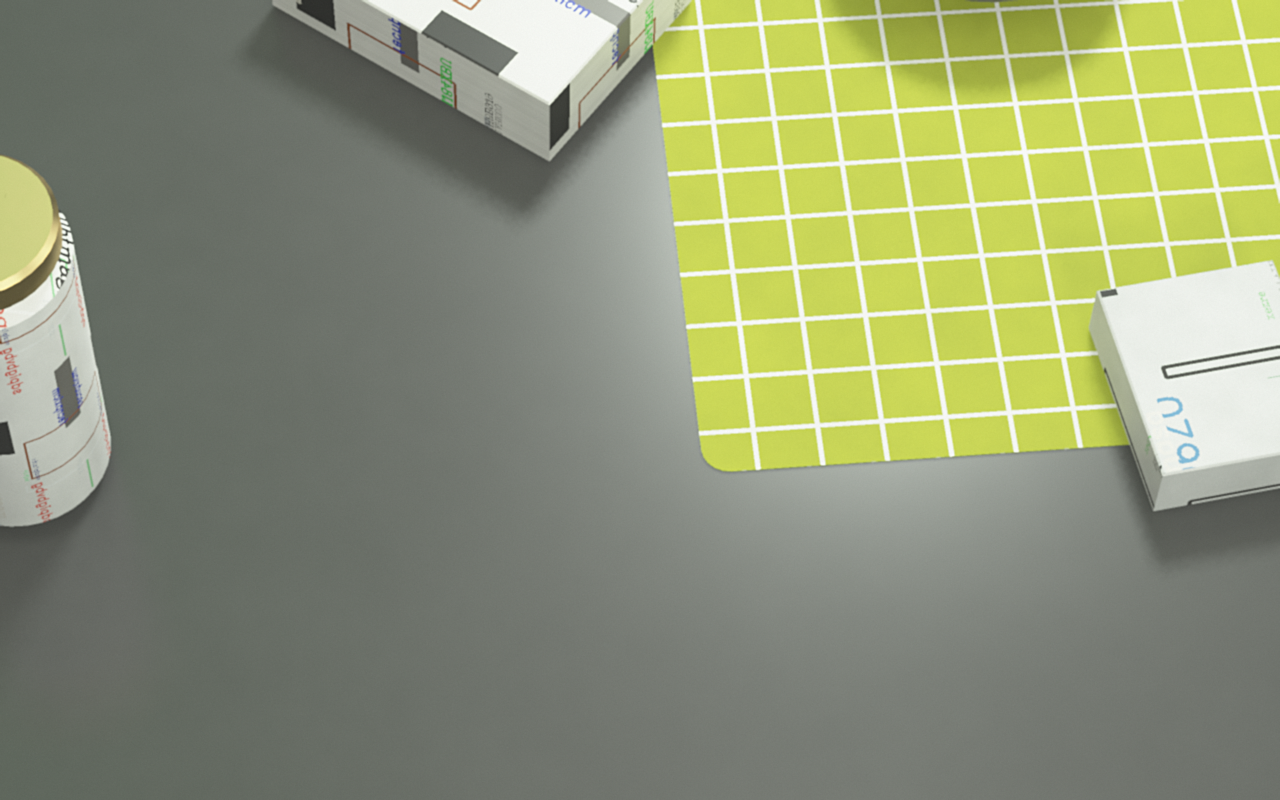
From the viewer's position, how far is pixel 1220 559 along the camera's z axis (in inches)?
52.29

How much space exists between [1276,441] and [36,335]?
0.456 metres

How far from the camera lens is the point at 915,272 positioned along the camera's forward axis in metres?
1.397

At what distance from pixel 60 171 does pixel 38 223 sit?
205mm

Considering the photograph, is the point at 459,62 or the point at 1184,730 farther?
the point at 459,62

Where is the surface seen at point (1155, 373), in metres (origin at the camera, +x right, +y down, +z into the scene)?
(0.194, -0.010, 1.341)

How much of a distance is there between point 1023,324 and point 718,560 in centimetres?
16.1

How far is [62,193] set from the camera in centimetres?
141.0

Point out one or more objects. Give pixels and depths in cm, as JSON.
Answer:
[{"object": "box", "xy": [1196, 380], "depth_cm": 134.0}]

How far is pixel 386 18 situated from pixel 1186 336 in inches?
13.37

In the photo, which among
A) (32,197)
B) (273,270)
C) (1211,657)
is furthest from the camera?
(273,270)

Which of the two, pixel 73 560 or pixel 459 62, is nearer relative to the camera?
pixel 73 560

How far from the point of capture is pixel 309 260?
1395mm

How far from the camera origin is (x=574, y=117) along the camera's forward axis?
1.421 m

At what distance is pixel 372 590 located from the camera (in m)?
1.314

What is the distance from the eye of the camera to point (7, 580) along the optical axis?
1.313 m

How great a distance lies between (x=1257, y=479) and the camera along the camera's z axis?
1.335 metres

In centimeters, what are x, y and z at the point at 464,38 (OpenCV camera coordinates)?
(-6.9, -14.3, 140.8)
